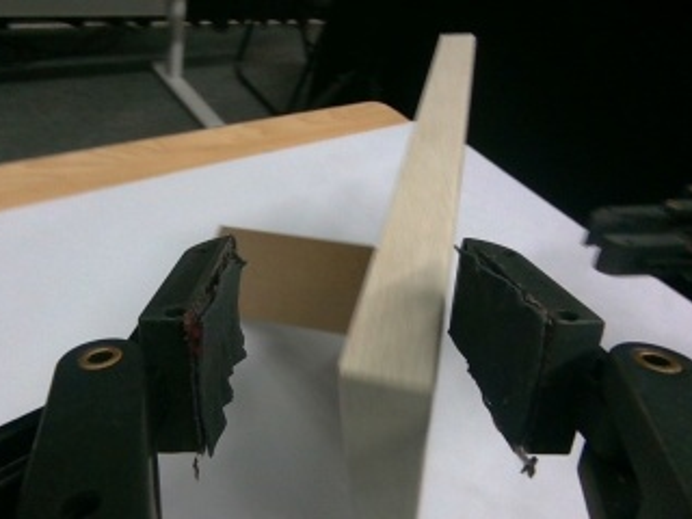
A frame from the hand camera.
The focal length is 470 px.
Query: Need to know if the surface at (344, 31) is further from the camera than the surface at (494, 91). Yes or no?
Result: Yes
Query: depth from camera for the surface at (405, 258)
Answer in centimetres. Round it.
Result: 11
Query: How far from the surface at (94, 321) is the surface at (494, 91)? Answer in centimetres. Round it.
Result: 111
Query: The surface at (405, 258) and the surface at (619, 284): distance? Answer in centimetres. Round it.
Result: 47
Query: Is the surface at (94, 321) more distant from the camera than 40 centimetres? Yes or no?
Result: No
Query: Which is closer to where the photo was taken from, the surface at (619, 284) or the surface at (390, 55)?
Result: surface at (619, 284)
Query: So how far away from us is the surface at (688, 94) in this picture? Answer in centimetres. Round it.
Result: 86
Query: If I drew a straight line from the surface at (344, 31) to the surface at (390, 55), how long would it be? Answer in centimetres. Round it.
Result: 22
